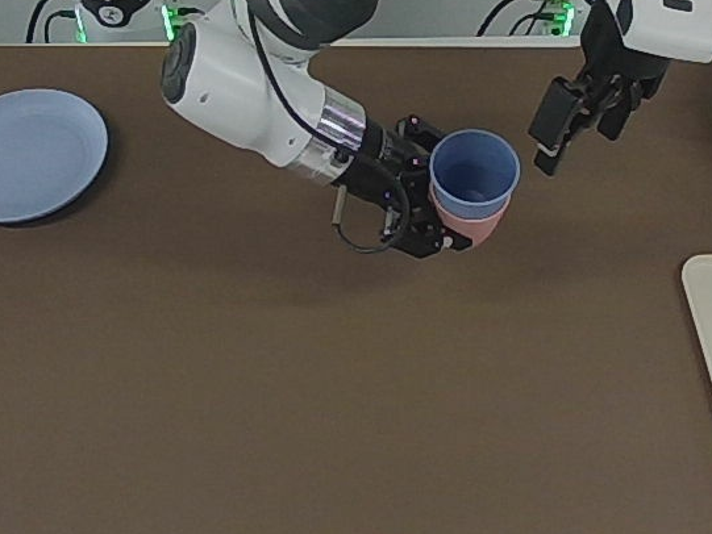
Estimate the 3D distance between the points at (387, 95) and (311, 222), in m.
0.256
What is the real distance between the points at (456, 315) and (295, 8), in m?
0.458
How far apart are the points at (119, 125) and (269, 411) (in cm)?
47.9
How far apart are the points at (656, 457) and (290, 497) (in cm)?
40.0
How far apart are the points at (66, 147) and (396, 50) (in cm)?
50.3
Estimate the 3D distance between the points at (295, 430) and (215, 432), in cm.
8.9
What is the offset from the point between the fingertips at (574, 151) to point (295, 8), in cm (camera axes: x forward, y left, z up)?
-7.0, 25.1, 11.6
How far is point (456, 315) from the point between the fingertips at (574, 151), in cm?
31.0
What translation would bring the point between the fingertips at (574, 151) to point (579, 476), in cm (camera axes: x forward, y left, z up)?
12.5, -3.7, -34.3
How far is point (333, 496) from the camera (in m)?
0.853
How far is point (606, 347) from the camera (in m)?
0.961
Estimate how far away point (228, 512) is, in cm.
84.1
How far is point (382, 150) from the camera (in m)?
0.759
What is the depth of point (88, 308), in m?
0.973
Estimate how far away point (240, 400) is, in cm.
91.4
